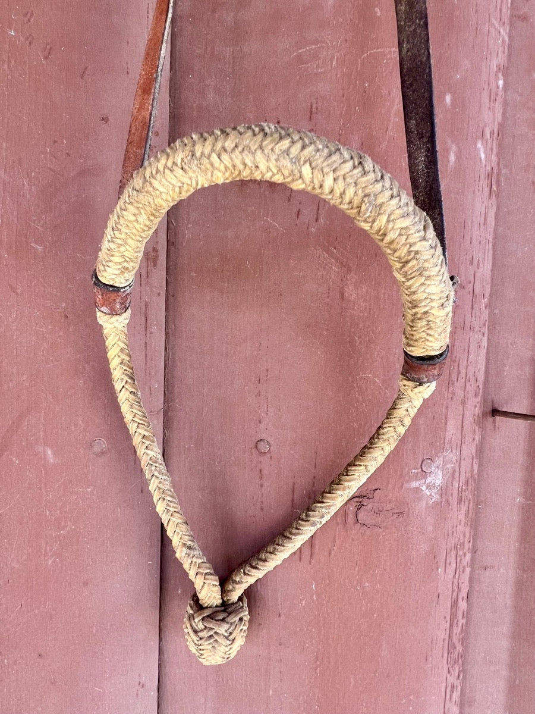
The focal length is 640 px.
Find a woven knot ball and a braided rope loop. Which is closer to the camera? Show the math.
Woven knot ball: at (215, 629), depth ≈ 39.3 cm
Braided rope loop: at (417, 300), depth ≈ 33.0 cm
Depths: 33.0 < 39.3
Answer: braided rope loop
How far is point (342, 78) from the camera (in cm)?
40.6
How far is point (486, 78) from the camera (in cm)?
40.6
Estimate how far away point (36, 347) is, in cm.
39.5
